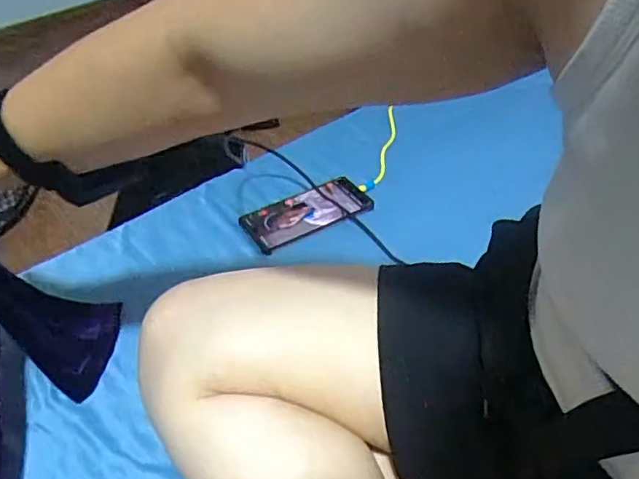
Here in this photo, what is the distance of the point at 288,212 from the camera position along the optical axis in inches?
28.61

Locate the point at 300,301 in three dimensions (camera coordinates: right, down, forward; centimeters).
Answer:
(-1.6, 5.0, 45.1)

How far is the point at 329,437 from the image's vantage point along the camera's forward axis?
0.401 meters

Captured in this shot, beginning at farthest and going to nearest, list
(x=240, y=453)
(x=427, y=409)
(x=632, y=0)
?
(x=427, y=409)
(x=240, y=453)
(x=632, y=0)

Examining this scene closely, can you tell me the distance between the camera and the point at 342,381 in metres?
0.430

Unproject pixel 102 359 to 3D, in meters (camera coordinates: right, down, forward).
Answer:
(-0.222, 0.123, 0.567)

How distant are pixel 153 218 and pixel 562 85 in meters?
0.616

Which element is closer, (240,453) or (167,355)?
(240,453)

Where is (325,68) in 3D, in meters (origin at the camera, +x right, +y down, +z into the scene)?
(0.003, -0.084, 0.266)

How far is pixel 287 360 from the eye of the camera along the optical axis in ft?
1.409

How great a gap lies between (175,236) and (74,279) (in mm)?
130

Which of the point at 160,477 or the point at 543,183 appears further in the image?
the point at 543,183

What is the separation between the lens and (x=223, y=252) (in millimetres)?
683

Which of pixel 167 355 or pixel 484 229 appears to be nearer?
pixel 167 355

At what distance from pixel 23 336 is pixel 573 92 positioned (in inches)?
19.69

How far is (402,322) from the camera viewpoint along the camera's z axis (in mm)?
444

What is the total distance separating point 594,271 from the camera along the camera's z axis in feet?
0.812

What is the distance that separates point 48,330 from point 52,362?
0.105 feet

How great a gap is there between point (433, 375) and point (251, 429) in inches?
5.56

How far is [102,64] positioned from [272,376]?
251 millimetres

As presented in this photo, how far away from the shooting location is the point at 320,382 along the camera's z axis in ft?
1.409

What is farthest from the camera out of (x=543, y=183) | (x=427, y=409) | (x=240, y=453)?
(x=543, y=183)

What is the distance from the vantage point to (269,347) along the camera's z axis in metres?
0.430
